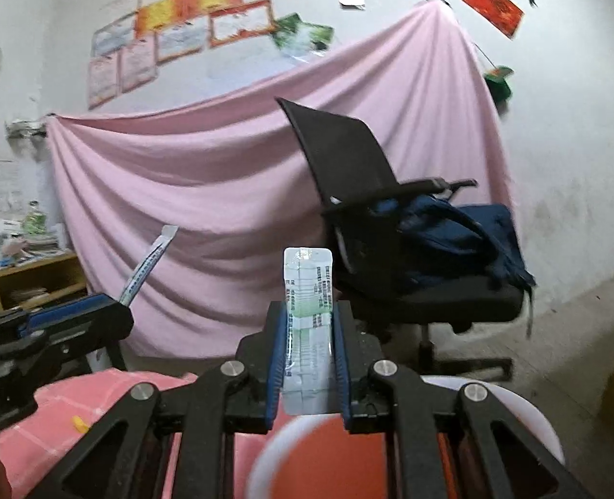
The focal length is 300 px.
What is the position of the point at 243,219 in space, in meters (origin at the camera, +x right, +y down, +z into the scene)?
(-0.216, -0.103, 0.991)

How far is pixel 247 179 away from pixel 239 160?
7.6 cm

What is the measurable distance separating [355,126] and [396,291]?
0.595m

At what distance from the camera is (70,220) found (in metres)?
0.938

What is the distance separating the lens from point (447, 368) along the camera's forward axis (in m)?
0.785

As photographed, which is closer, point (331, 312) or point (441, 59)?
point (331, 312)

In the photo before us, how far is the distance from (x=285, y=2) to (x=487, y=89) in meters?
0.910

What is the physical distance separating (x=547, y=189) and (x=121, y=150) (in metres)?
1.855

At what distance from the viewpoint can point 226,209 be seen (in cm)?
99.4

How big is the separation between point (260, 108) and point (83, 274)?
98.4 centimetres

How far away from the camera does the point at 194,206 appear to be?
3.261ft

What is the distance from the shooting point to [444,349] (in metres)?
1.119

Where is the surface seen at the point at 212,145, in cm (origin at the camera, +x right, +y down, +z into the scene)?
(-33.5, -36.6, 96.2)

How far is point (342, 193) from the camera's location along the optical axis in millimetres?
658

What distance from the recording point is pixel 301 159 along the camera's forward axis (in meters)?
0.994

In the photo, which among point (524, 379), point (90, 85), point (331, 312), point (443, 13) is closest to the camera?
point (331, 312)

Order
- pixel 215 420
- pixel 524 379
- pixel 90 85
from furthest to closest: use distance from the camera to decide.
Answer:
pixel 90 85 → pixel 524 379 → pixel 215 420

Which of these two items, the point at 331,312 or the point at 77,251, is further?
the point at 77,251

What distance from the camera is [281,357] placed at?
95 mm

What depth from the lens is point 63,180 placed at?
3.048 feet

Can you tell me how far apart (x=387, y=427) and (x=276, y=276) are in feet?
3.186

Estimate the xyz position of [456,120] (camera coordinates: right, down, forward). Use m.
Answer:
(0.573, -0.487, 0.947)

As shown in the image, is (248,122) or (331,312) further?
(248,122)
